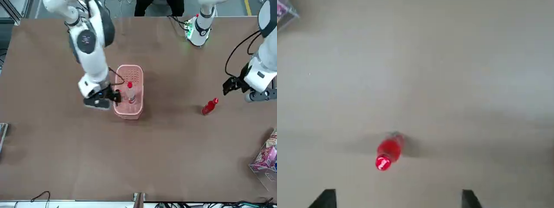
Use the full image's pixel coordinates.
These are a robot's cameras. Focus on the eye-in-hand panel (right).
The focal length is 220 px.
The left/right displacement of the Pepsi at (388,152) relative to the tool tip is 42 millimetres to the left.
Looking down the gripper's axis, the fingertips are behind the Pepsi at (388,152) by 272 millimetres.
